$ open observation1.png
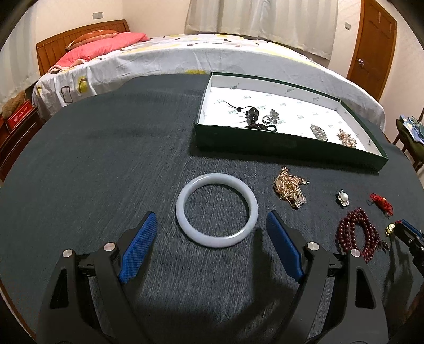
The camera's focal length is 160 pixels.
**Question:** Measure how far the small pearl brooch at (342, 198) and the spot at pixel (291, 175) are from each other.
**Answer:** The distance is about 7.2 cm.

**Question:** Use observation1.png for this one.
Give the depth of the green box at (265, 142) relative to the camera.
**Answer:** 16.6 cm or so.

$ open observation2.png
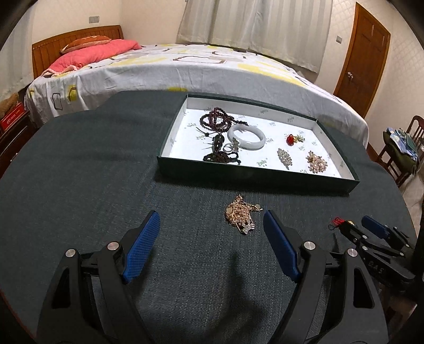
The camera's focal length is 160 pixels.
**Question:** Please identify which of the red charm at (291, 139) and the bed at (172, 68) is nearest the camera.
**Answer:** The red charm, I think.

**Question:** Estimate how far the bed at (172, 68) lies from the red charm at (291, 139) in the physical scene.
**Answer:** Best guess: 44.2 cm.

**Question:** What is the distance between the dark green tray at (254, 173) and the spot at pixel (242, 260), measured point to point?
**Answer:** Best guess: 10.0 cm.

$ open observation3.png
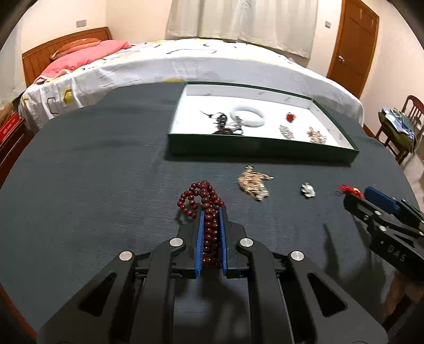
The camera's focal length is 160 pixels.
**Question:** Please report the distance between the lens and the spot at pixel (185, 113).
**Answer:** Somewhere near 28.5 cm.

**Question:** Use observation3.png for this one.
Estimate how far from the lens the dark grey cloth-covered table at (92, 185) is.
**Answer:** It's roughly 16.6 cm from the lens.

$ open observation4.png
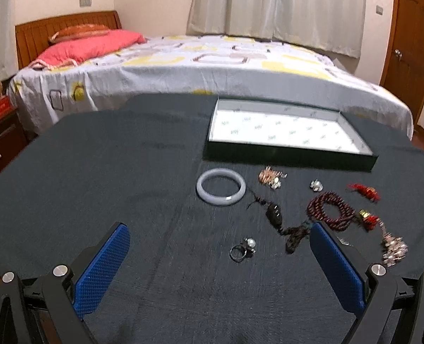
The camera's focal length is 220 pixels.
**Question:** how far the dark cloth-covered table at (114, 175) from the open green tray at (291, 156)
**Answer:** Just about 29.0 cm.

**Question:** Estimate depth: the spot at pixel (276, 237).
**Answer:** Depth: 24.4 cm.

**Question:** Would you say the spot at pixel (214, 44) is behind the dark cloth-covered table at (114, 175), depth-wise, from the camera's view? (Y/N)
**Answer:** Y

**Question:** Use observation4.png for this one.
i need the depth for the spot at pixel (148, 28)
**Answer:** 181.6 cm, roughly.

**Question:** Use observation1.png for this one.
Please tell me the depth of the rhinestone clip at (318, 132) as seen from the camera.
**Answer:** It's 21.8 cm away.

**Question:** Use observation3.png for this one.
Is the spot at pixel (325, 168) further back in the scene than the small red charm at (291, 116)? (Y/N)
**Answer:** N

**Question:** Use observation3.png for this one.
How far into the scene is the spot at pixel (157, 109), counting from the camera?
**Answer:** Its depth is about 28.9 cm.

